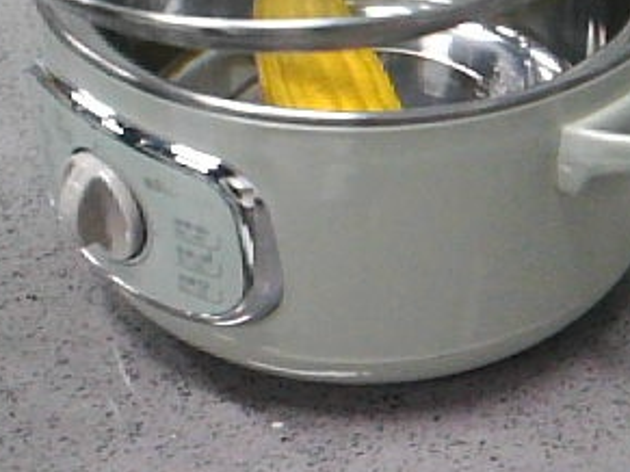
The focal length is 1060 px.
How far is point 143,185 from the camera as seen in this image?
13.41 inches

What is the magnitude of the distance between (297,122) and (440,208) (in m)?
0.053

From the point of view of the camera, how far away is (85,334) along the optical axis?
0.434 metres

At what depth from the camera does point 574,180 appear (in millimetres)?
330

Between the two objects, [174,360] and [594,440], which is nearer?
[594,440]

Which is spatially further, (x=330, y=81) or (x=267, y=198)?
(x=330, y=81)

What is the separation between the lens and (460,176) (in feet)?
1.049

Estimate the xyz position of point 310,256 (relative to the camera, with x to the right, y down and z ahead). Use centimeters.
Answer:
(-0.1, 0.7, 33.7)

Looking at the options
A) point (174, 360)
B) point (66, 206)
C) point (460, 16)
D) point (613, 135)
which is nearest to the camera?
point (613, 135)

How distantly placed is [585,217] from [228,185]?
0.120 m

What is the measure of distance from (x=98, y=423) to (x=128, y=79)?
13.9 cm

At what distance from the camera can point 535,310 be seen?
1.213ft

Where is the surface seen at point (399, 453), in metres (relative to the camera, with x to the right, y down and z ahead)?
(0.031, 0.079, 0.381)

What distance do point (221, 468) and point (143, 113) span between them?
0.432 ft

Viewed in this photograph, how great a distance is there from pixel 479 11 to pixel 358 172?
0.071m

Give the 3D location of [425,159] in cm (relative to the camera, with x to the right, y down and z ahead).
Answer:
(3.2, -2.3, 31.4)

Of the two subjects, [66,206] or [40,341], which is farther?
[40,341]

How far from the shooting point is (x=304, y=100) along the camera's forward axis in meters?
0.383

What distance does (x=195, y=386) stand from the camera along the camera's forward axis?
16.14 inches

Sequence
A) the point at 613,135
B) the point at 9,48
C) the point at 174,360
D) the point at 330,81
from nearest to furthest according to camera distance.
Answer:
the point at 613,135, the point at 330,81, the point at 174,360, the point at 9,48

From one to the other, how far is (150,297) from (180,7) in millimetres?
126

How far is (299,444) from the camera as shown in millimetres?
386

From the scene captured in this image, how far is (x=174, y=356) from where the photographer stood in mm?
422
